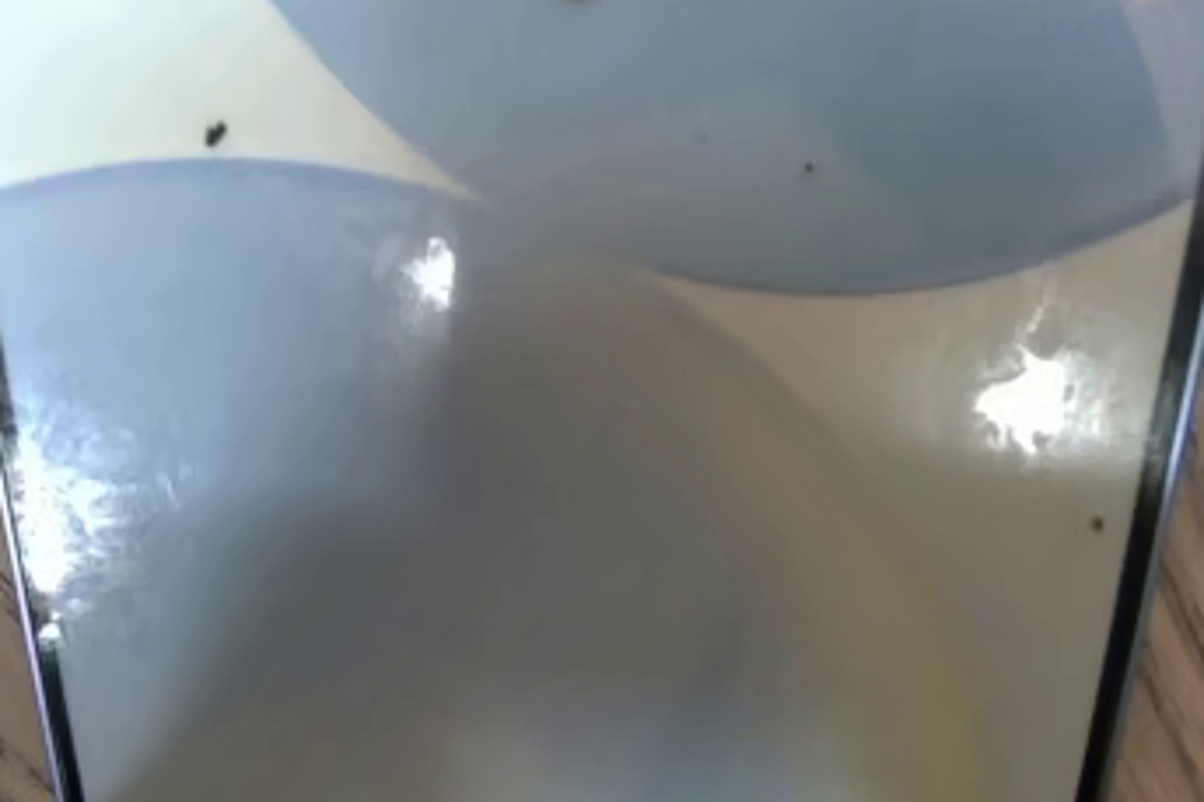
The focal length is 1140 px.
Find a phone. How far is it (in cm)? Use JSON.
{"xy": [589, 271], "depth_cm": 6.4}
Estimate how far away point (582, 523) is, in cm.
6.9
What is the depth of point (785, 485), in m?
0.07
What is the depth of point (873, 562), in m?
0.07
